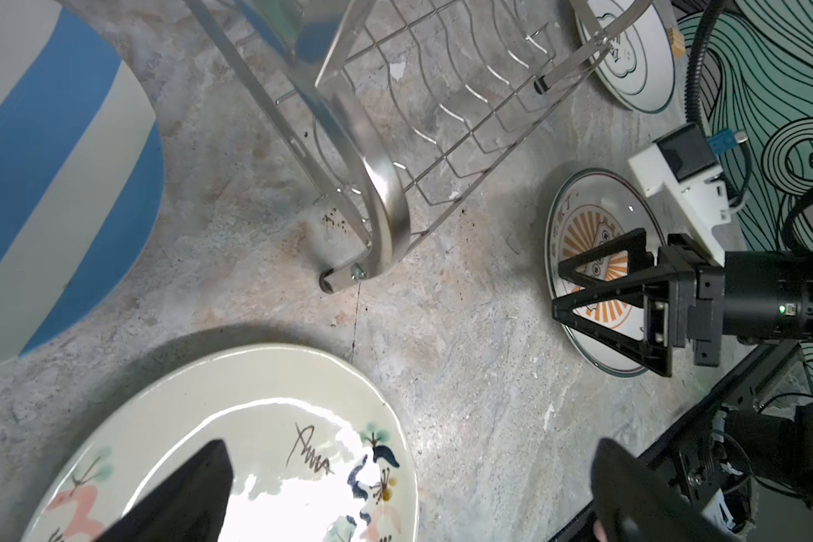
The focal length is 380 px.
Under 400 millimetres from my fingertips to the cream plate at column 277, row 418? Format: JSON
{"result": true}
